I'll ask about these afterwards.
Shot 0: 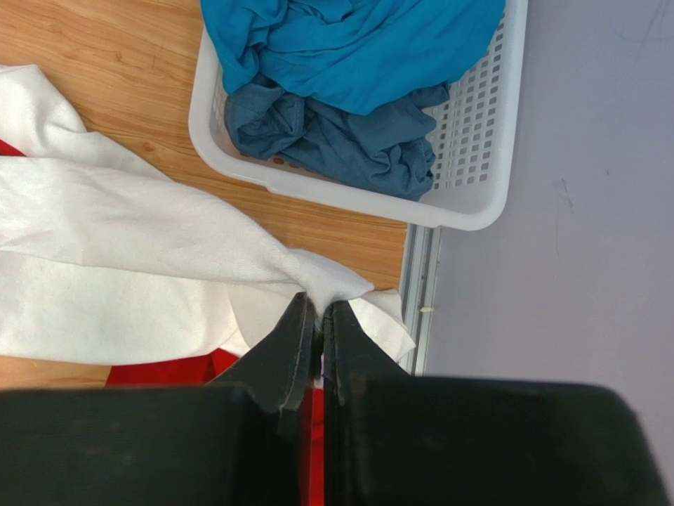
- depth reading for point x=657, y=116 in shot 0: 32.0 cm
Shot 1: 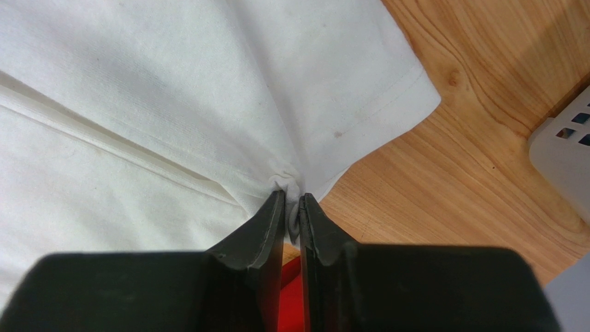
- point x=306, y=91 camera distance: 14.4 cm
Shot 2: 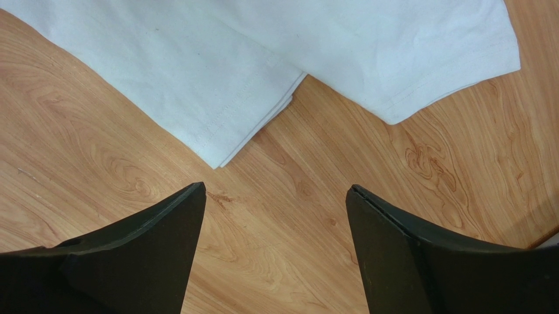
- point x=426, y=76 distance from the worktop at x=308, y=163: 12.0 cm
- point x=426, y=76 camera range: 23.0 cm
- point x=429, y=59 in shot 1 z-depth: 14.9 cm
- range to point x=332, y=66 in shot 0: 32.2 cm
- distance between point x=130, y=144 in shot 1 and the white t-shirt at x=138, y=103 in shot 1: 2.0 cm
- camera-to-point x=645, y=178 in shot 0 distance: 32.0 cm
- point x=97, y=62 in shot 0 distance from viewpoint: 38.0 cm
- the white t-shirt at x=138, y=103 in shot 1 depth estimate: 12.8 cm
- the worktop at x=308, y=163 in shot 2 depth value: 24.8 cm
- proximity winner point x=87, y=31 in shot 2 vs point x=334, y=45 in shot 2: point x=87, y=31 in shot 2
